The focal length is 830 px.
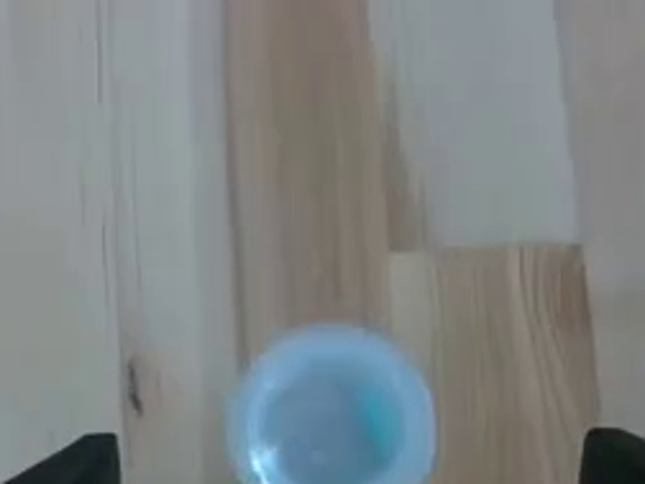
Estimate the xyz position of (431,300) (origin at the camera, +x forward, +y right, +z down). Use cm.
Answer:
(18.7, 2.4, 1.3)

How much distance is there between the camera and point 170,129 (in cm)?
19.7

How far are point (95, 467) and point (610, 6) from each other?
170 millimetres

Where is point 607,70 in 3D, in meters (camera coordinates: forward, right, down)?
(0.202, 0.066, -0.039)

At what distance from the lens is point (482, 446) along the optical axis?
178 millimetres

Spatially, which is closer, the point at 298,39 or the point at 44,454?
the point at 44,454

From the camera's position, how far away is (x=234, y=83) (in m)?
0.201

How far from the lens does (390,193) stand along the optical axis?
0.193 m

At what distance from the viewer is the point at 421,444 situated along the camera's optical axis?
120 millimetres

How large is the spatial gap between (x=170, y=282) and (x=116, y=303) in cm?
1.3

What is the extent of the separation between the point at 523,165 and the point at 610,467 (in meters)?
0.108

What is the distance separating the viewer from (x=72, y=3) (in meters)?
0.206

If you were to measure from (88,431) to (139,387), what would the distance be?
0.015 m

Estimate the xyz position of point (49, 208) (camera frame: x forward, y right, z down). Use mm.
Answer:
(192, -64, -8)

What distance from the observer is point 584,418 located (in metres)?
0.180

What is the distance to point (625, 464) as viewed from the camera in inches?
3.71

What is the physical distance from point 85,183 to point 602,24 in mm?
127

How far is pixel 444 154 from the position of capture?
0.643 ft

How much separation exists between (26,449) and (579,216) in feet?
0.441

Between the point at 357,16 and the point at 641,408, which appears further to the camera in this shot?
the point at 357,16
